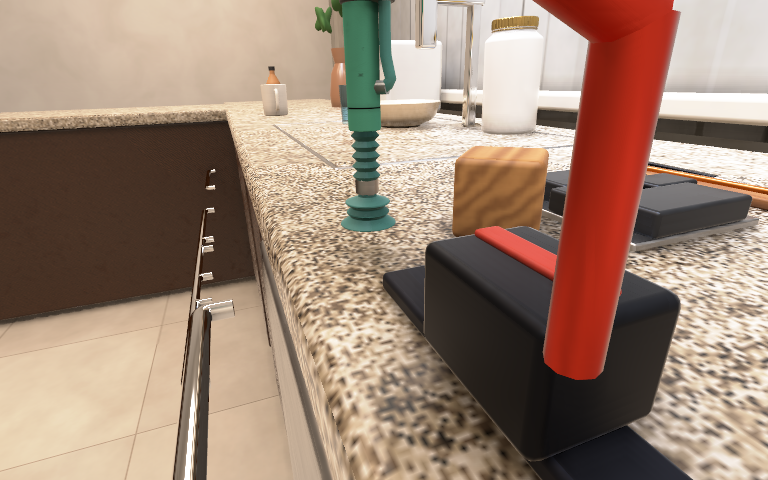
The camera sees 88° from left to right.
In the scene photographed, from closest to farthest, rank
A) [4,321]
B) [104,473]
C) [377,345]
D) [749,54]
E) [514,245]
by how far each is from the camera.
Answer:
1. [514,245]
2. [377,345]
3. [749,54]
4. [104,473]
5. [4,321]

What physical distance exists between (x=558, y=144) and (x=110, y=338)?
1907mm

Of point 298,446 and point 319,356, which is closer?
point 319,356

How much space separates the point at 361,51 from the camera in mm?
200

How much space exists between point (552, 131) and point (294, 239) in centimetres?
69.6

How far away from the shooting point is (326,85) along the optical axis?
11.283ft

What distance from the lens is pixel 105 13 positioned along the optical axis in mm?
2761

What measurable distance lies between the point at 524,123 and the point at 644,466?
0.734 m

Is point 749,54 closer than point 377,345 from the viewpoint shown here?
No

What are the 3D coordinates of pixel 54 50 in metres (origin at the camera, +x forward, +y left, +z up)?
(2.730, 2.237, 1.287)

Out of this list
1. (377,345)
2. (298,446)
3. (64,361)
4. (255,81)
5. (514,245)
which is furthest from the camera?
(255,81)

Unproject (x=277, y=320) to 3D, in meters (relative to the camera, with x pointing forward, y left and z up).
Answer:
(0.360, 0.095, -0.072)

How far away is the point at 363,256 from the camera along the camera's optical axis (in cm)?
24.8

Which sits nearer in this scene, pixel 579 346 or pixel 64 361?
pixel 579 346

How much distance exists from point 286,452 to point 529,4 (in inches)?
54.72

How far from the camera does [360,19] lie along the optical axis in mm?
195

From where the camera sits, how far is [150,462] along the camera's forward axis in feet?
3.783

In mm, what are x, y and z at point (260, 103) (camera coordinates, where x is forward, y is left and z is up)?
(2363, 726, 802)

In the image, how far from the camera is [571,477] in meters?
0.097

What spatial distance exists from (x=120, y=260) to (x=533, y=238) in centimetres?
223.8

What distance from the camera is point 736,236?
0.866ft

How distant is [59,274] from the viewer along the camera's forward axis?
1864 millimetres

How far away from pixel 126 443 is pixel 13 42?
9.533ft
